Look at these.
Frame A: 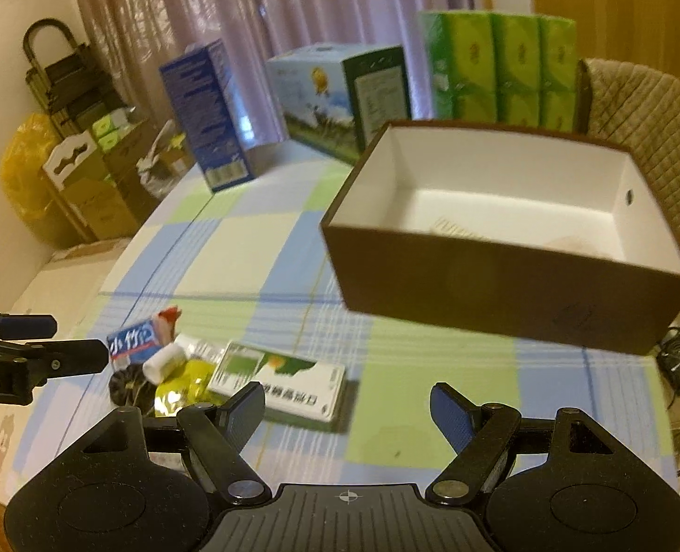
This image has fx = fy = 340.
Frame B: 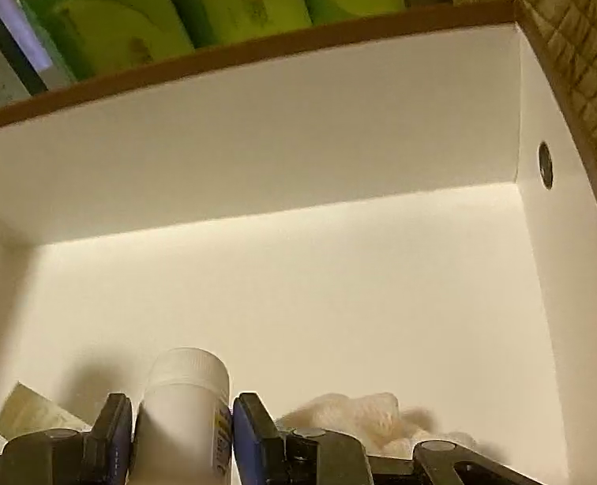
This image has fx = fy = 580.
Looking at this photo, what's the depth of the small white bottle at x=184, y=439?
About 12.4 centimeters.
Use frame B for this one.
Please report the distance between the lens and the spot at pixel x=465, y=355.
About 27.1 centimeters.
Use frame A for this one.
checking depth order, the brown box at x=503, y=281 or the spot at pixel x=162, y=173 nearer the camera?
The brown box at x=503, y=281.
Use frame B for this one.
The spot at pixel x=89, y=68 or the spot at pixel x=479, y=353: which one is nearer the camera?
The spot at pixel x=479, y=353.
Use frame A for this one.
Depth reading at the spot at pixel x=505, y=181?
About 44.5 centimeters.
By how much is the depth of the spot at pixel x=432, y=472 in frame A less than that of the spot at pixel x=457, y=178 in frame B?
7.6 centimeters.
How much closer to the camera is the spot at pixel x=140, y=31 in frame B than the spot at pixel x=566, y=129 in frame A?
14.0 centimeters.
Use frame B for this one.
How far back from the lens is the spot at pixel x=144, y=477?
About 11.9 centimeters.
